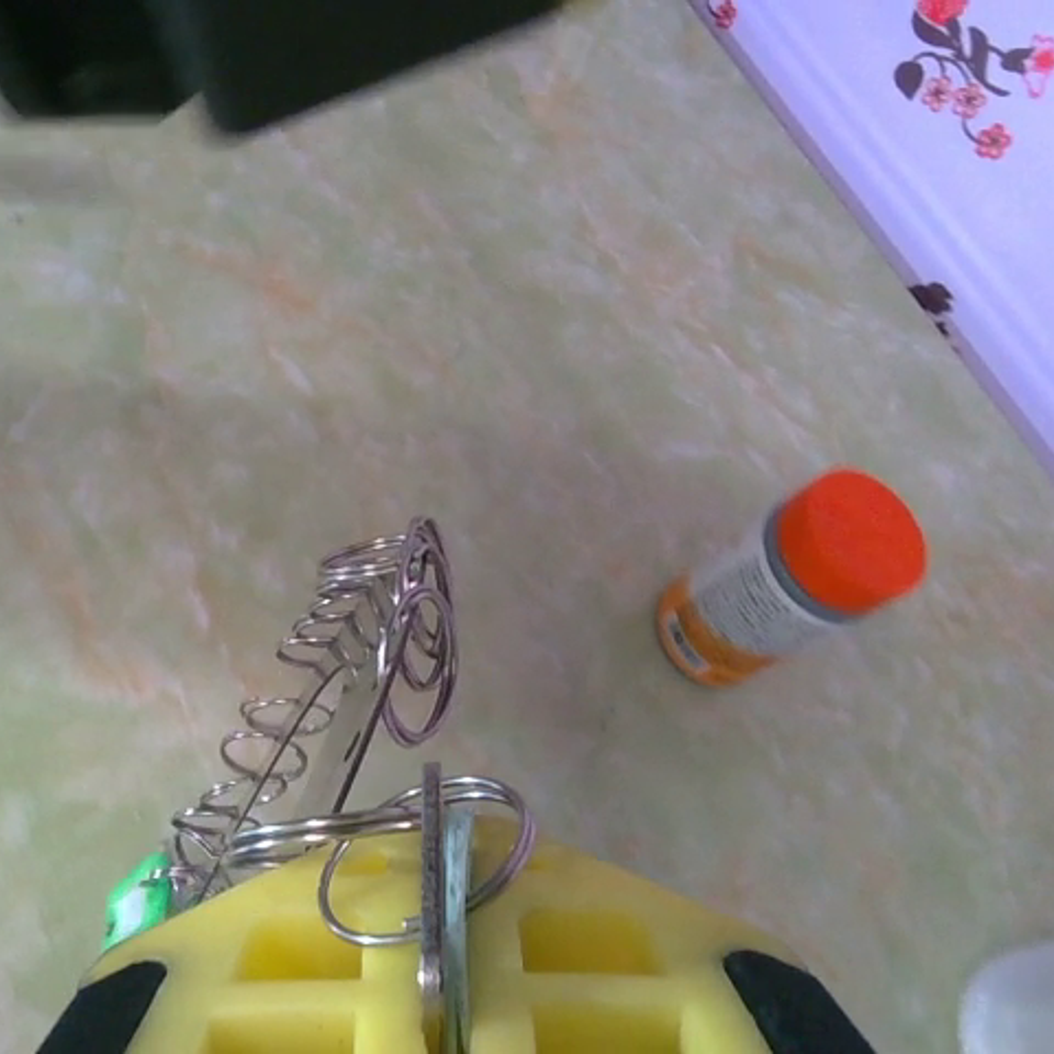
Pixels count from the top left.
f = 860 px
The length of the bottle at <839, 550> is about 11 cm.
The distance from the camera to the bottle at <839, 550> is 30 cm.
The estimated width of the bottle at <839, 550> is 5 cm.
